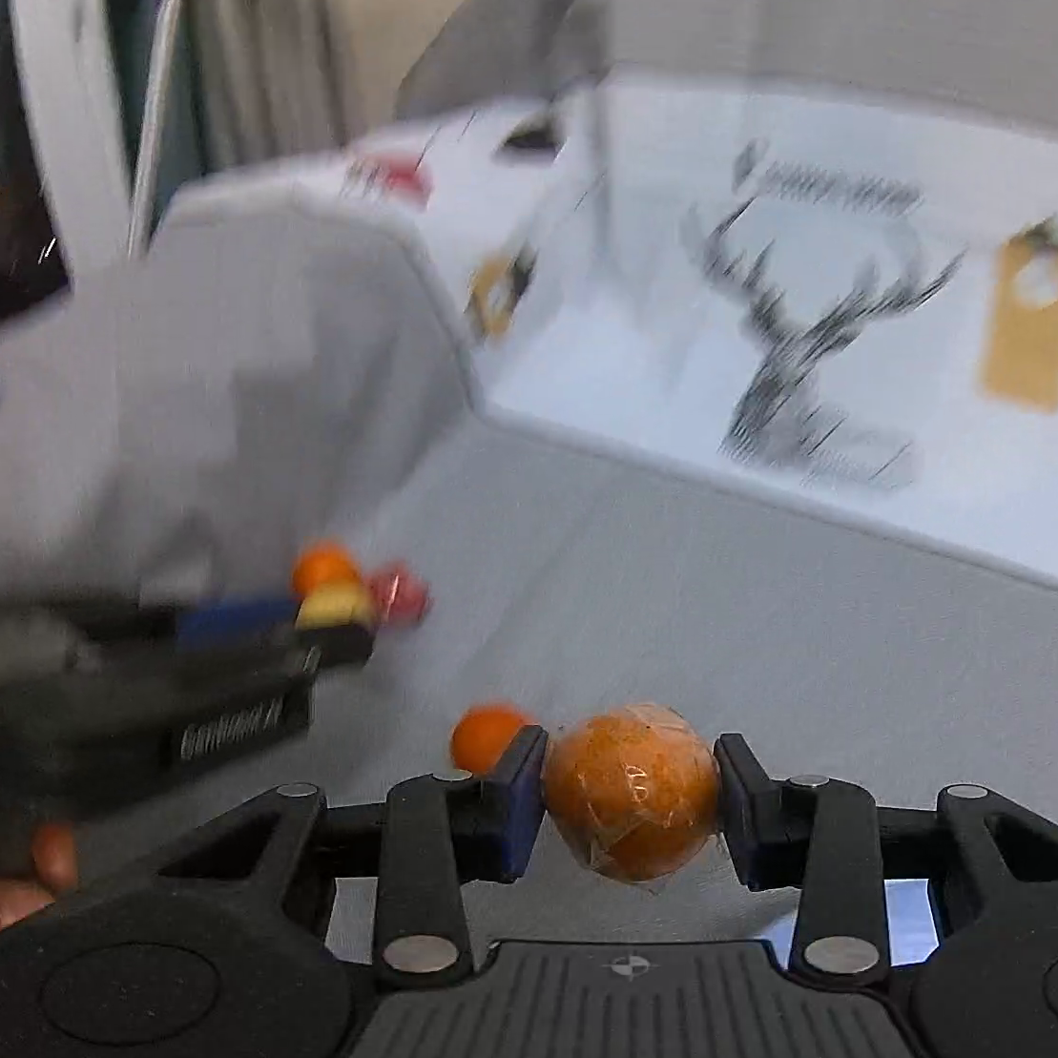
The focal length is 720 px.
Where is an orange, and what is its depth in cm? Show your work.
Pixel: (487, 726)
Endpoints: (455, 765), (511, 705)
Apparent size = sqrt((511 - 455)^2 + (765 - 705)^2) = 82 px
Physical size ≈ 3.3 cm
Distance from the camera = focal length * physical size / apparent size = 720 * 3.3 / 82 = 29.0 cm
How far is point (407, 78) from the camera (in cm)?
58.6
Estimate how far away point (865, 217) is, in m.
0.421
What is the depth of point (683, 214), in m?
0.467
